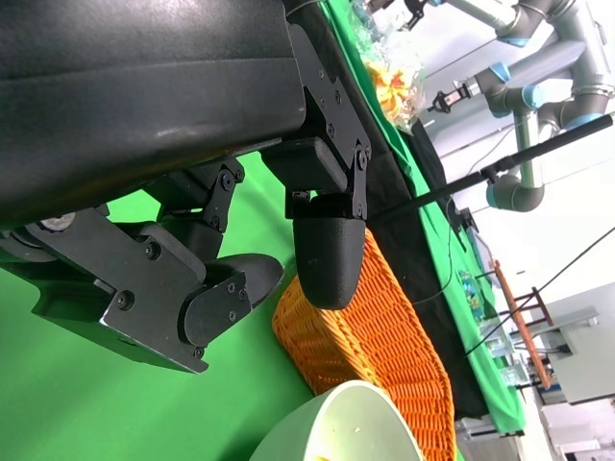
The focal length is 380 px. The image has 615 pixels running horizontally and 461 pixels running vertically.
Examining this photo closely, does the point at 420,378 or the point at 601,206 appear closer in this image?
the point at 420,378

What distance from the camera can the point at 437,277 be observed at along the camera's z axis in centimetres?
93.0

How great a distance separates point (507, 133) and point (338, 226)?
1.971 metres

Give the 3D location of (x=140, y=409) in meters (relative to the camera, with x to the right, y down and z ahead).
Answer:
(-0.108, 0.111, 0.231)

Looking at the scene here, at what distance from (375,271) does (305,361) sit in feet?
0.516

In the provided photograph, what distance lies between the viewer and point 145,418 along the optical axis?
232 millimetres

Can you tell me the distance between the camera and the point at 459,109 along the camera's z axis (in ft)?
5.168

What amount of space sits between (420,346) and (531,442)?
3.455 feet

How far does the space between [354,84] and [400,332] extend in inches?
21.40

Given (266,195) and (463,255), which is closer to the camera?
(266,195)

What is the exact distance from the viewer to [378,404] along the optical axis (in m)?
0.321

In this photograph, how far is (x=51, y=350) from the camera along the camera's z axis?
0.667 feet

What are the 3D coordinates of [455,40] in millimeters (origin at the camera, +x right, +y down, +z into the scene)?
(657, -887, 1732)

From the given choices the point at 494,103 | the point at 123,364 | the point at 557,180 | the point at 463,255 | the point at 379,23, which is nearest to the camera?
the point at 123,364

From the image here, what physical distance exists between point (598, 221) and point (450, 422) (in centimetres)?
189.7

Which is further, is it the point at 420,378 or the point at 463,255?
the point at 463,255

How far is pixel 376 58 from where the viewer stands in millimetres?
869

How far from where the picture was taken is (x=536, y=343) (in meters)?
1.493

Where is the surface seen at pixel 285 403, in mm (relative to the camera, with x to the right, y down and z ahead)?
(-26, 159, 347)

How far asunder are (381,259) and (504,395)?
763 mm

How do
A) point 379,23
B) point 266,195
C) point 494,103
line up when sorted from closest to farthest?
1. point 266,195
2. point 379,23
3. point 494,103

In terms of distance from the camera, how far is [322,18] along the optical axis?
77.3 centimetres

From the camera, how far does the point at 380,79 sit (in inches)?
34.56
